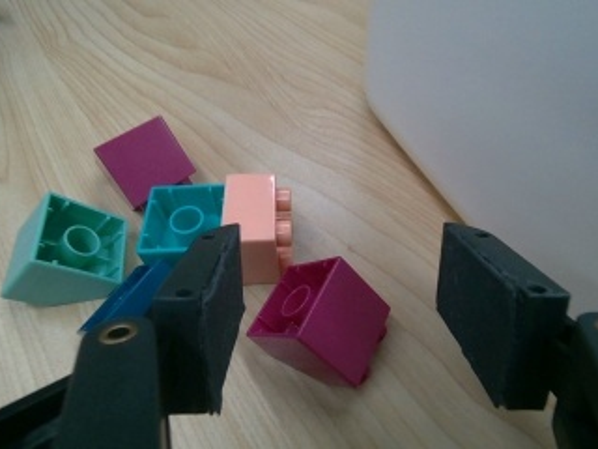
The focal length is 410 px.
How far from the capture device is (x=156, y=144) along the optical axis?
175mm

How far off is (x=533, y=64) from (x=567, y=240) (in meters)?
0.052

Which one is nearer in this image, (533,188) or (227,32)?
(533,188)

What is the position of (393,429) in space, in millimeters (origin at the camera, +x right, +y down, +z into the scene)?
(31, 67, 130)

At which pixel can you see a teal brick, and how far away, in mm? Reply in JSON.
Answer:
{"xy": [182, 219], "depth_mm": 158}

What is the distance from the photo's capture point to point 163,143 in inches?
6.94

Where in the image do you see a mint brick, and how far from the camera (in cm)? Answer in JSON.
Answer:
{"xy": [66, 247], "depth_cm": 14.8}

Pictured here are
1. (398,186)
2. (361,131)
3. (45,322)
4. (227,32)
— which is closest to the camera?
(45,322)

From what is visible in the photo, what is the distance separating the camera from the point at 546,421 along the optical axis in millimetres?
130

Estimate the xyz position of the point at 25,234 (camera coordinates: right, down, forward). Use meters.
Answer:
(-0.102, 0.004, 0.151)

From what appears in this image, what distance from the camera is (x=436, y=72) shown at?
0.476 feet

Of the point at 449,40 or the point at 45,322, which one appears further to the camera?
the point at 45,322

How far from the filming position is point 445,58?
0.453 ft

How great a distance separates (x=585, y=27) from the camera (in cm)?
8.9

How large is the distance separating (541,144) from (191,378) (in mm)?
109

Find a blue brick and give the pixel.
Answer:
(126, 294)

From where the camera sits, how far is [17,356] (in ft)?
0.483

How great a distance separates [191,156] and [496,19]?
0.146 metres

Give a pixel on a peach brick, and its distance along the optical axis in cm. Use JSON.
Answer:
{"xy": [253, 225], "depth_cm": 14.1}

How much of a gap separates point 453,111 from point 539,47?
0.141 feet

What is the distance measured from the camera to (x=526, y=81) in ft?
0.361
